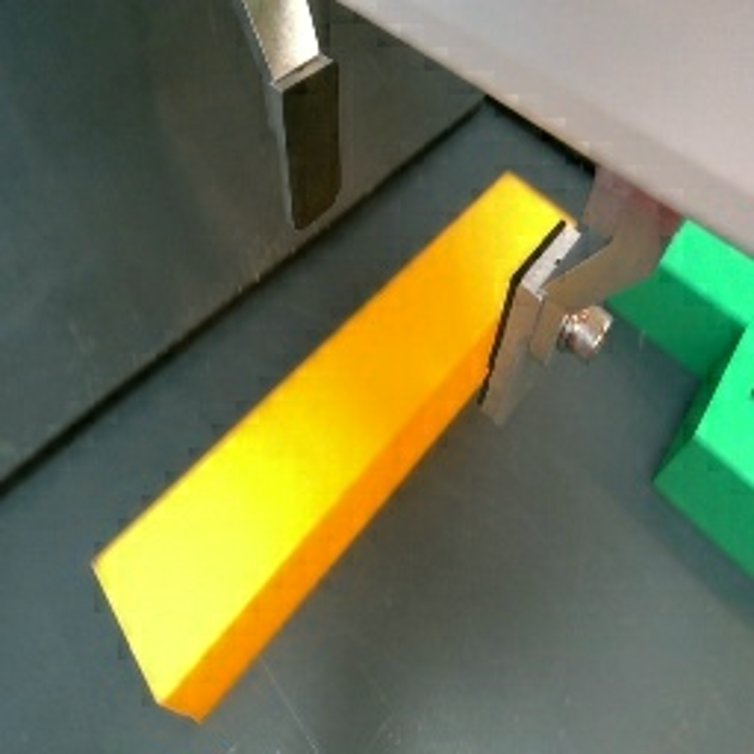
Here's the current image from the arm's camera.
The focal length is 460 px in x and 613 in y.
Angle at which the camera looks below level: 54°
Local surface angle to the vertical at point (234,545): 89°
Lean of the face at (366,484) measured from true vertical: 0°
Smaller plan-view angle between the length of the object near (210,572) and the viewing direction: 42°
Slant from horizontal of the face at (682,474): 89°
